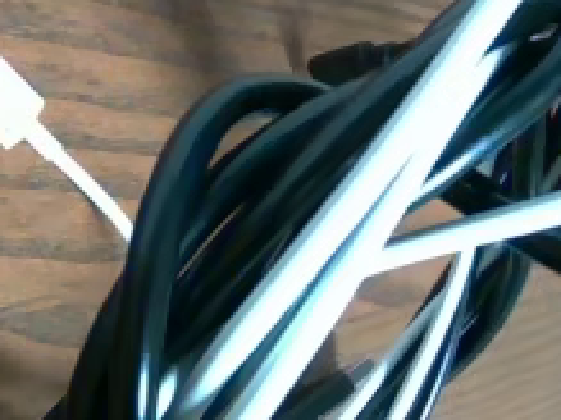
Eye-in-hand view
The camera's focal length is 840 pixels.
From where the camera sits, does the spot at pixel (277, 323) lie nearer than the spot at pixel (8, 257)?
yes
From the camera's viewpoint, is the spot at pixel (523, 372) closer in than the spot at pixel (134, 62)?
no
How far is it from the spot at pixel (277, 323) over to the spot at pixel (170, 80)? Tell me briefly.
4.9 inches
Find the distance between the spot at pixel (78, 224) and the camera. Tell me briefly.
Approximately 6.9 inches.
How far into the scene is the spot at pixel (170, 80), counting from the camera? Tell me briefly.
Depth: 7.9 inches.
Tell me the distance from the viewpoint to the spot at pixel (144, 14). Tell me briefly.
The depth is 7.8 inches.
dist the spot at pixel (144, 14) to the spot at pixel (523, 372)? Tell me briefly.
Roughly 7.5 inches.
